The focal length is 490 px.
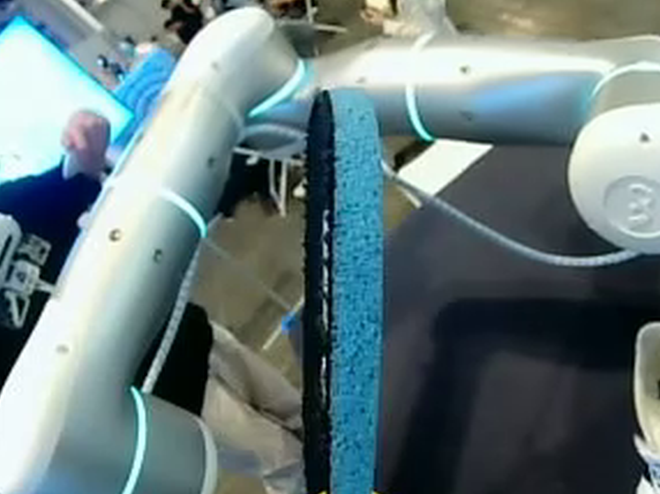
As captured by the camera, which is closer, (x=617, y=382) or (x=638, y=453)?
(x=638, y=453)

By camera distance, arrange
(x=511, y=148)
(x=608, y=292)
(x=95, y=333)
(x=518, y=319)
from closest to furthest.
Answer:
(x=95, y=333) < (x=608, y=292) < (x=518, y=319) < (x=511, y=148)

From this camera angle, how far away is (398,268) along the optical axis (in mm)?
954

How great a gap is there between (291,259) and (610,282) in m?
2.17

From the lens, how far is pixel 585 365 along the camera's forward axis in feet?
1.94

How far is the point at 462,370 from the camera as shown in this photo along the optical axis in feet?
2.36

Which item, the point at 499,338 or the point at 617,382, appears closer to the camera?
the point at 617,382

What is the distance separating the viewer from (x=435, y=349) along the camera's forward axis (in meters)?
0.78

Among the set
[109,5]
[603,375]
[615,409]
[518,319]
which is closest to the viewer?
[615,409]

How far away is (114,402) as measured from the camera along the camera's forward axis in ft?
1.02

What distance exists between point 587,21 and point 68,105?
2719mm

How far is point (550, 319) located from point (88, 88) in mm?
1690

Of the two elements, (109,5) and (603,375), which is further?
(109,5)

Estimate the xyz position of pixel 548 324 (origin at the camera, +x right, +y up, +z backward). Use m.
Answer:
(0.328, -0.109, -0.671)

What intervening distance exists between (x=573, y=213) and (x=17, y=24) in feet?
5.96

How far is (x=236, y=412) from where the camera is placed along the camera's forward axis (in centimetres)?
101.8

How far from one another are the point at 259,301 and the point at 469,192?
1.90 meters

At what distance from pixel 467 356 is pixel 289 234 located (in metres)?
2.24

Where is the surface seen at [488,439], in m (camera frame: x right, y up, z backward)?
(0.224, -0.268, -0.620)

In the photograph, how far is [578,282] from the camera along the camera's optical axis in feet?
2.23

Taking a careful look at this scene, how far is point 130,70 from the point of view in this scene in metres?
2.89

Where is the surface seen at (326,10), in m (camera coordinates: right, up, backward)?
(-0.059, 2.583, -4.841)

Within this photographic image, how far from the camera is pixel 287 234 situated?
114.95 inches
